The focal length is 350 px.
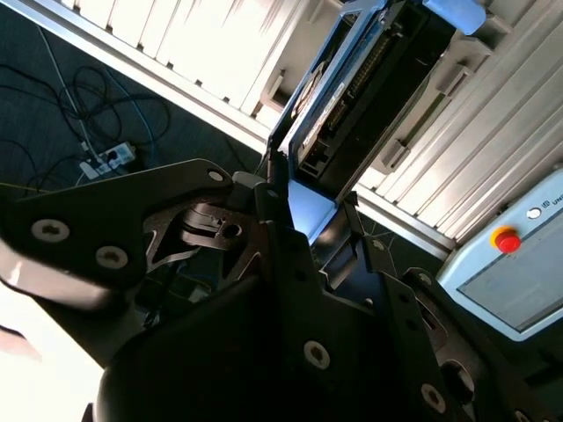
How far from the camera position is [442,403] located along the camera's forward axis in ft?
0.227

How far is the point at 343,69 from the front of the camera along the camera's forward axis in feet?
0.452

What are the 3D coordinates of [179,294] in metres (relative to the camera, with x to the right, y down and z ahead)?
(-0.482, 0.412, 1.671)

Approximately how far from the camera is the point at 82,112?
127.8 cm

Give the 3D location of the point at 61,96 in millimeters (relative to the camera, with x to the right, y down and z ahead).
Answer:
(-796, -412, 1253)

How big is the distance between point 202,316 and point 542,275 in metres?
0.617

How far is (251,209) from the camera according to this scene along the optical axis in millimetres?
114

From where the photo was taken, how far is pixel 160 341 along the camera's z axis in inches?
2.40

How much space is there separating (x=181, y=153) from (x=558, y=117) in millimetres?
1175

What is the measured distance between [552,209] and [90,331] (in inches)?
22.41

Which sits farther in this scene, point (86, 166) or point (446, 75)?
point (86, 166)

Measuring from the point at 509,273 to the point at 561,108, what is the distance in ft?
0.789

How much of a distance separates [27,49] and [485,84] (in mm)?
1409

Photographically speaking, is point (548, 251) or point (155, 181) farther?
point (548, 251)

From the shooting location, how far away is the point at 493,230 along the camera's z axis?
483mm

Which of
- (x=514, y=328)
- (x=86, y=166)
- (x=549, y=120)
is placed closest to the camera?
(x=549, y=120)

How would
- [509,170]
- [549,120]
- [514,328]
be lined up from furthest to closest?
[514,328] > [509,170] > [549,120]

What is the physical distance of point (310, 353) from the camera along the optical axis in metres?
0.067

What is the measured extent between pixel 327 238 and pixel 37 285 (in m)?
0.101

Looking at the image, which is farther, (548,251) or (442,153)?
(548,251)

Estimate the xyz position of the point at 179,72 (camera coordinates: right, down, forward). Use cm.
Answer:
(-12.5, -17.0, 43.1)

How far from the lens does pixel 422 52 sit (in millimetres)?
120

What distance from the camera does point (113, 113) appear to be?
4.200 feet
